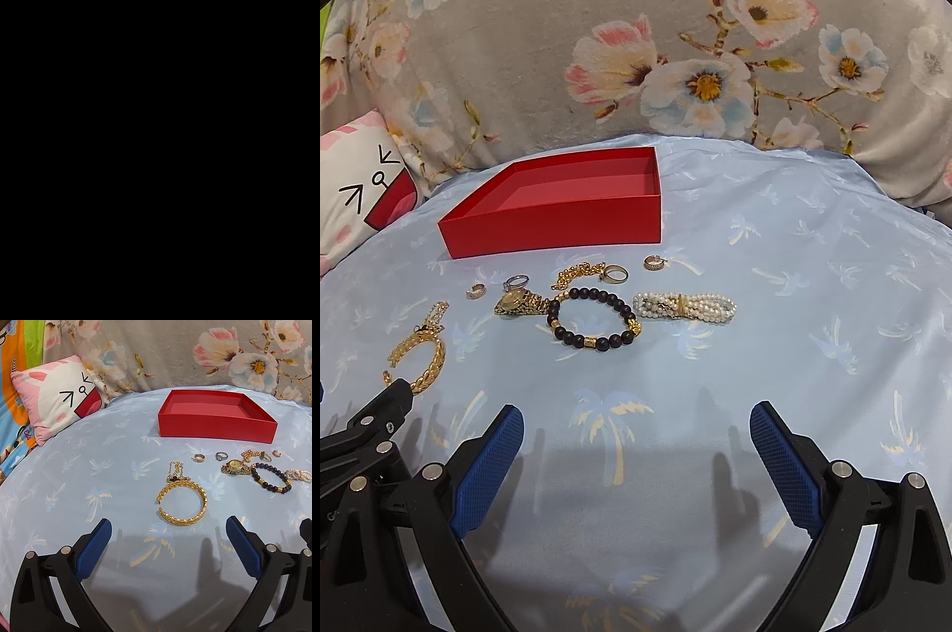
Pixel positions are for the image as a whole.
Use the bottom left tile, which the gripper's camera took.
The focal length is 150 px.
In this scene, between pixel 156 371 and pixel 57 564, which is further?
pixel 156 371

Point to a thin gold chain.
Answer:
(176, 469)

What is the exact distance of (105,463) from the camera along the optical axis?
0.243 meters

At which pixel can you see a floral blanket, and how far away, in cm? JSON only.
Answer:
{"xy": [167, 351], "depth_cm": 41.0}

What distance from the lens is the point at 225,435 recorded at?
25.1 cm

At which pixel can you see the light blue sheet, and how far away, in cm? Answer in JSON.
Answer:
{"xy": [71, 488], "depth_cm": 20.7}

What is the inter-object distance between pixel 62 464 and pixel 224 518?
30.4cm

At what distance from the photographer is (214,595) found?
87 millimetres

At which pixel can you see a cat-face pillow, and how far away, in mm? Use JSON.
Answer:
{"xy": [57, 399], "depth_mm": 382}

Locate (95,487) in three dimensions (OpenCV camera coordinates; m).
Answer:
(-0.087, 0.017, 0.200)

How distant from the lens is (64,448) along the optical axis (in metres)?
0.317

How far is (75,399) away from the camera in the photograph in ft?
1.455

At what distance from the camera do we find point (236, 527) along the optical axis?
0.293 feet

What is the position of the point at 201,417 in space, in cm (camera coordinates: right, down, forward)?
(7.9, -10.4, 23.8)

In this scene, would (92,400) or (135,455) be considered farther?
(92,400)

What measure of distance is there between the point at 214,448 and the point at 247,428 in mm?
83

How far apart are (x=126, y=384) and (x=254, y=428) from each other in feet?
1.834

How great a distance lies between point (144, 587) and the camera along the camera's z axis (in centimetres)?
10.2

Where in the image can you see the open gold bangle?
(182, 503)

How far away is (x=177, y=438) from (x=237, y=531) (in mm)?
218

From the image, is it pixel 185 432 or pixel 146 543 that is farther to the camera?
pixel 185 432

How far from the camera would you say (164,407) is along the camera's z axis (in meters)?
0.307
